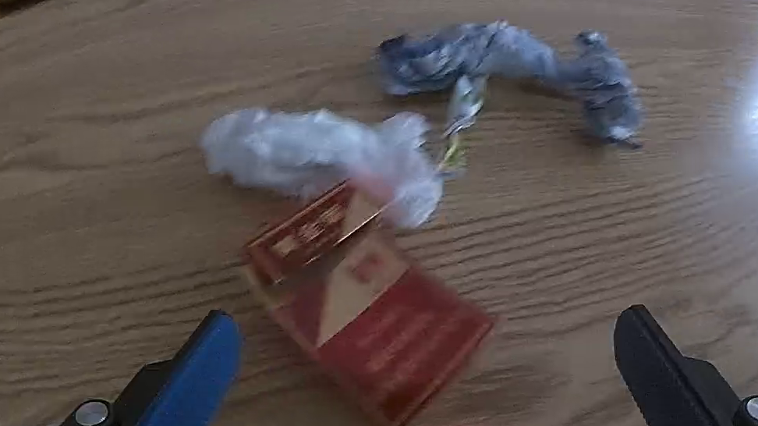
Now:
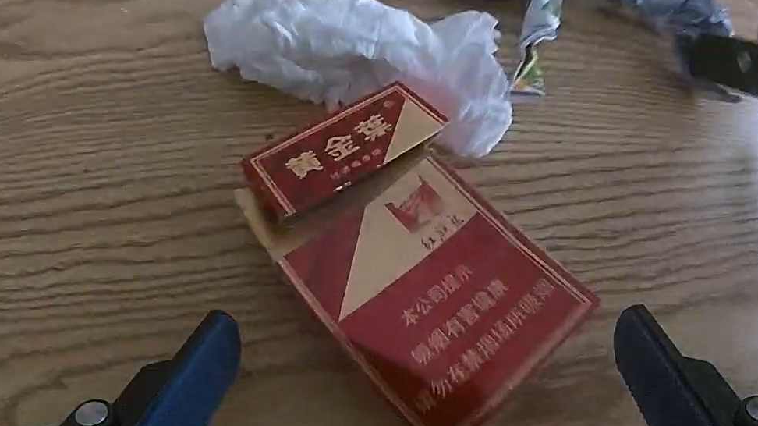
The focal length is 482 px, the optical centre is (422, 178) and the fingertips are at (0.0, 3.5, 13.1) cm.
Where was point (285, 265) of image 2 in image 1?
[277, 316]
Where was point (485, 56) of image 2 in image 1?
[412, 151]
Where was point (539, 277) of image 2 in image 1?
[455, 310]
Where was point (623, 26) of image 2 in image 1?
[539, 98]
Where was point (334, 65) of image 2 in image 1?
[302, 169]
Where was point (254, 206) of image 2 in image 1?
[255, 276]
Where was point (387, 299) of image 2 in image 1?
[349, 331]
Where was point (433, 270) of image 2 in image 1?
[380, 311]
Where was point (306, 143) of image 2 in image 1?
[286, 231]
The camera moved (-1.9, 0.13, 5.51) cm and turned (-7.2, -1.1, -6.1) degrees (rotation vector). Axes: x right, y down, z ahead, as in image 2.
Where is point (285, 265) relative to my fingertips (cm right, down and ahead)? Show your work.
Same point in image 1: (277, 316)
Lens distortion: too large to triangulate
Depth by eye ~ 11.6 cm
Right of the camera = (x - centre x) * depth / focal length = (285 - 422) * 11.6 / 482 = -3.3 cm
Down from the camera = (y - centre y) * depth / focal length = (265 - 178) * 11.6 / 482 = 2.1 cm
Offset = (right, down, depth) - fingertips = (-3.3, 2.1, 11.6) - (0.0, 3.5, 13.1) = (-3.3, -1.4, -1.5) cm
Would closing now pinch that exact spot? maybe
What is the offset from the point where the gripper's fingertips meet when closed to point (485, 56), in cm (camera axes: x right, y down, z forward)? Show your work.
Same point in image 1: (412, 151)
Lens distortion: small
Without the rotation = (412, 151) rotated by (7.2, 1.1, 6.1) degrees = (427, 89)
Parallax in x = 427 - 485 = -58 px
Pixels from centre = 427 - 422 = 5 px
Depth = (focal length * move right - pixels from centre * move ahead) / parallax = (482 * (-1.9) - 5 * 5.51) / (-58) = (-915.8 - 27.55) / (-58) = -943.35 / (-58) = 16.3 cm
Right of the camera ~ 2.2 cm
Down from the camera ~ -4.3 cm
Offset = (right, down, depth) - fingertips = (2.2, -4.3, 16.3) - (0.0, 3.5, 13.1) = (2.2, -7.8, 3.2) cm
Would closing now pinch that exact spot? no
